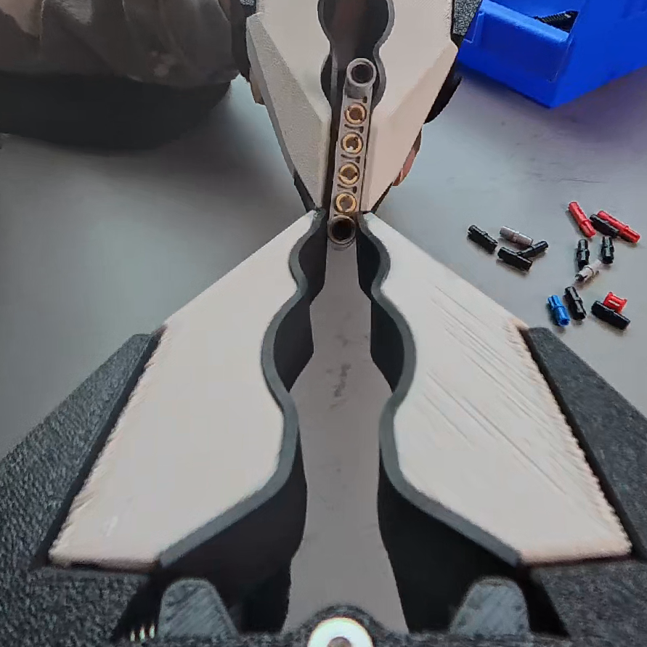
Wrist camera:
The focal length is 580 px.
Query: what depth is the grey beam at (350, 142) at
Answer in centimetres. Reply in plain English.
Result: The distance from the camera to the grey beam at (350, 142) is 15.3 cm.
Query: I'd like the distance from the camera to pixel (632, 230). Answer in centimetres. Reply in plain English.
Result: The camera sees pixel (632, 230) at a depth of 27.7 cm.
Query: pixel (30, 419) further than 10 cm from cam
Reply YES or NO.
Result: YES
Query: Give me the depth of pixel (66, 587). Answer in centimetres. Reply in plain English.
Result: Pixel (66, 587) sits 6.4 cm from the camera.
